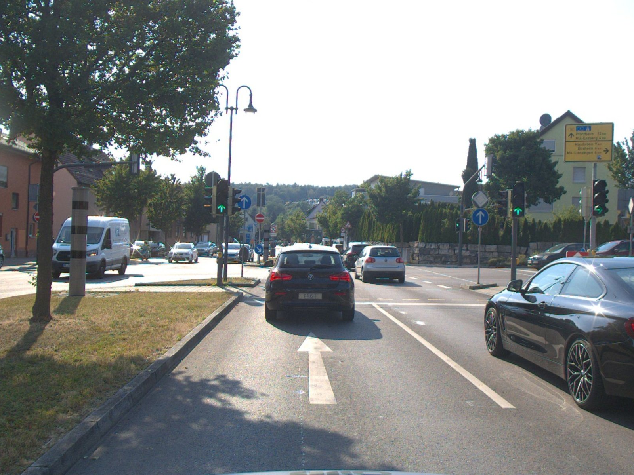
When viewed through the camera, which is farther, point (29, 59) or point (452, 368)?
point (29, 59)

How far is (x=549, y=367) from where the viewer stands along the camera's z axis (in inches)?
300

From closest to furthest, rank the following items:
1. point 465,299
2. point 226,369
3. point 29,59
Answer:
point 226,369 < point 29,59 < point 465,299

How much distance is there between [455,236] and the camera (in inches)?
1974

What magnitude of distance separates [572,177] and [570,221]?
15.2 meters

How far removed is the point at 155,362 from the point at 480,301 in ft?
38.9

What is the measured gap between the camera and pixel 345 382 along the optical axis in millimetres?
6982

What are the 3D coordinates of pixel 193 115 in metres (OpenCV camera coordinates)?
(-1.99, -1.88, 10.34)

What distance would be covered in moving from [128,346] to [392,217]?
47366mm

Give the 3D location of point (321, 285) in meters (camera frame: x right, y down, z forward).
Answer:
(0.09, 0.84, 11.76)

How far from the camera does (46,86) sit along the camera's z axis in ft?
28.2

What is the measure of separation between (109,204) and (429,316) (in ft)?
146

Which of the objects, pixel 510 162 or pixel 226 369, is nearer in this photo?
pixel 226 369

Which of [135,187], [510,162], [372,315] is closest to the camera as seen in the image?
[372,315]

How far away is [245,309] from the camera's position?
14.6 m

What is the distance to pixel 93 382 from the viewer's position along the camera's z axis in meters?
6.28

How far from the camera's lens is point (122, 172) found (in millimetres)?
53455

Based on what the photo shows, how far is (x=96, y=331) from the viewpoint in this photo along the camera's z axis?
9925 millimetres

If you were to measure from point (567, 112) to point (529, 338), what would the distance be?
58.9 meters

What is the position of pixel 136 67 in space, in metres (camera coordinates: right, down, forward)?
(-2.58, -2.33, 9.12)

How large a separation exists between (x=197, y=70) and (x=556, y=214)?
153 ft

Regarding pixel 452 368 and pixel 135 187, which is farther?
pixel 135 187

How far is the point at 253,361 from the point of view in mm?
8245
